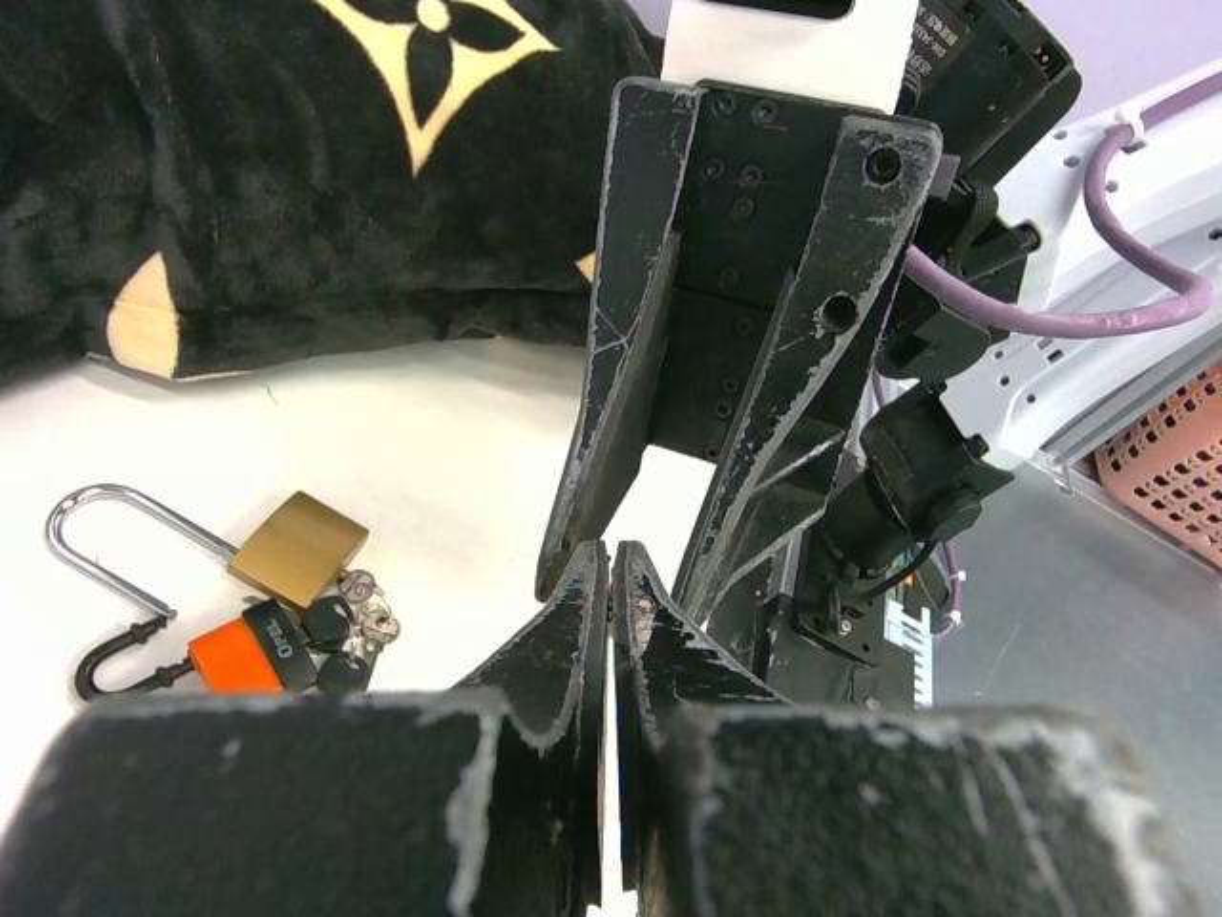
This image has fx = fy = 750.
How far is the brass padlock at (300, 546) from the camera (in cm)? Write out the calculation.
Real size ≈ 5.4 cm
Edges: (265, 591), (331, 509)
Apparent size = √((331 − 265)² + (591 − 509)²) = 105 px
Distance = focal length × real size / apparent size = 750 × 5.4 / 105 = 38.6 cm
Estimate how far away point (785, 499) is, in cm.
20.2
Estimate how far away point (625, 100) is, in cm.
17.3
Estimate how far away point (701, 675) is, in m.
0.082
